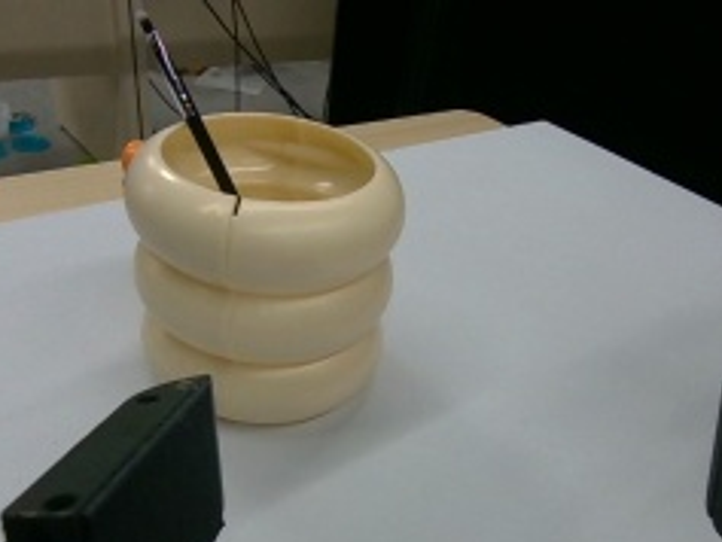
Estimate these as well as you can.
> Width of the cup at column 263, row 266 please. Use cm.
9.5cm
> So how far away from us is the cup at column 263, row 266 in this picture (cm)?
21.7cm
